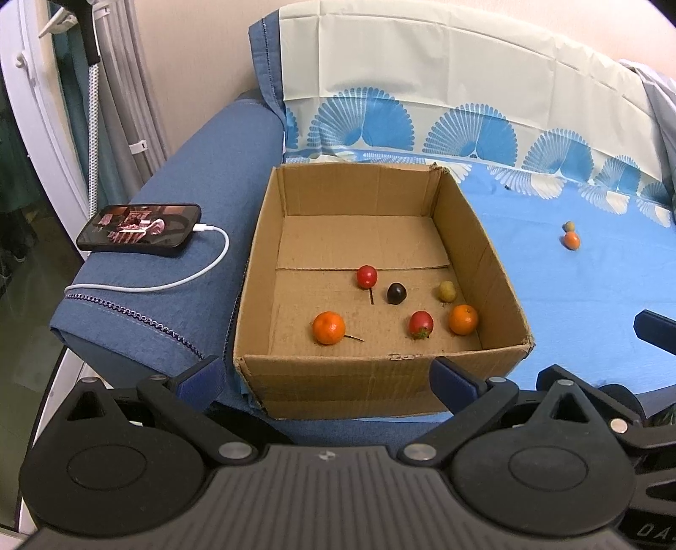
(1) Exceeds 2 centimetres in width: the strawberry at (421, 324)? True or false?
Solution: true
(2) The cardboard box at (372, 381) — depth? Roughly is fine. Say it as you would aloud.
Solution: twenty-seven centimetres
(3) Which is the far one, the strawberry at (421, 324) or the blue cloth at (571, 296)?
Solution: the blue cloth
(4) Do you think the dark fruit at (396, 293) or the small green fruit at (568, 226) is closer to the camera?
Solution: the dark fruit
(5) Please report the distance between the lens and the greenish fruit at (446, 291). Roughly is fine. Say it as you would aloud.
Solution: forty centimetres
